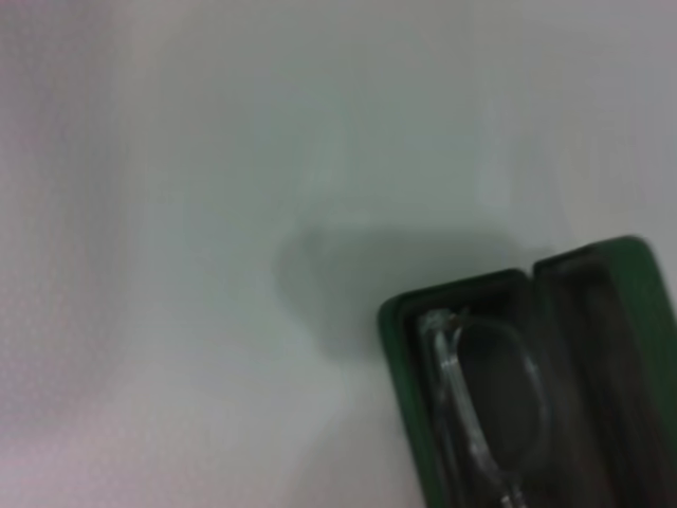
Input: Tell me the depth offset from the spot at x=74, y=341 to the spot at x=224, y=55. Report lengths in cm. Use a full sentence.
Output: The depth offset of the spot at x=224, y=55 relative to the spot at x=74, y=341 is 4.0 centimeters.
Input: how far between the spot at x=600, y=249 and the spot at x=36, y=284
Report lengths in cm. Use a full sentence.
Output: Going straight from the spot at x=600, y=249 to the spot at x=36, y=284 covers 17.8 centimeters.
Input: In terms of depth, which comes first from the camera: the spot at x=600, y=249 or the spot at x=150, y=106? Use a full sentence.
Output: When the spot at x=600, y=249 and the spot at x=150, y=106 are compared by distance to the camera, the closer is the spot at x=600, y=249.
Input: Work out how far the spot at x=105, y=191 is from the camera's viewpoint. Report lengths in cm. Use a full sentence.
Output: Relative to the camera, the spot at x=105, y=191 sits at a depth of 22.0 centimeters.
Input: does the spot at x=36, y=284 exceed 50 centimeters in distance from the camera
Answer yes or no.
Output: no
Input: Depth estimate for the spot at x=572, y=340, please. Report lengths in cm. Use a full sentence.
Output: In camera coordinates, the spot at x=572, y=340 has a depth of 23.2 centimeters.
